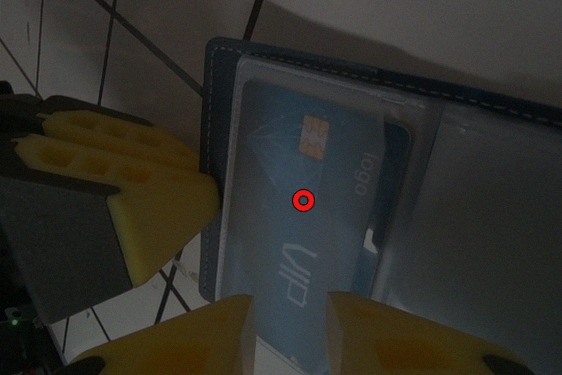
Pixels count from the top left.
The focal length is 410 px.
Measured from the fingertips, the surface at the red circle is 35 millimetres away.
